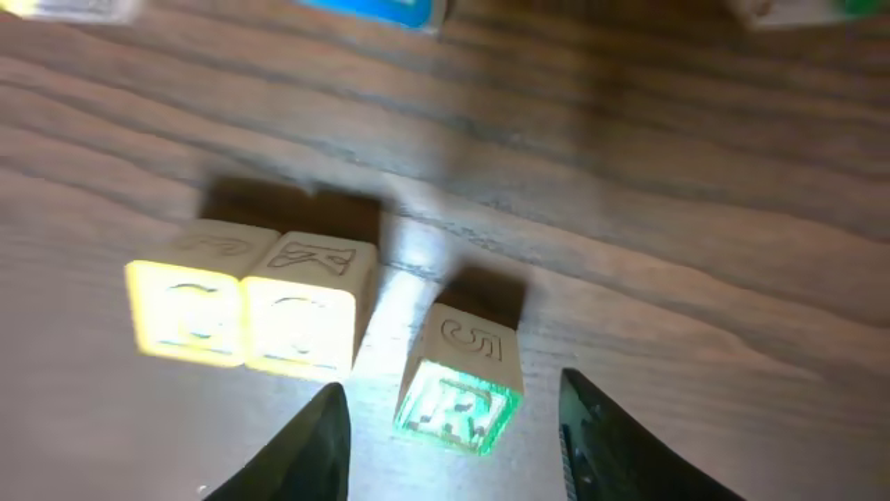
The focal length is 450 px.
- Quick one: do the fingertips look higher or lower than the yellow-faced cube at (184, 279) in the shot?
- lower
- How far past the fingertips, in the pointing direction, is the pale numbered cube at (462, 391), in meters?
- 0.025 m
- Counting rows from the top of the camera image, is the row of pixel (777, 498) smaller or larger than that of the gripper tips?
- larger
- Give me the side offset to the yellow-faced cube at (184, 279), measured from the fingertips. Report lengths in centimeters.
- left 6.6 cm
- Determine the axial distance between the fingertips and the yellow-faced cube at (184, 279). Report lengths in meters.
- 0.030 m
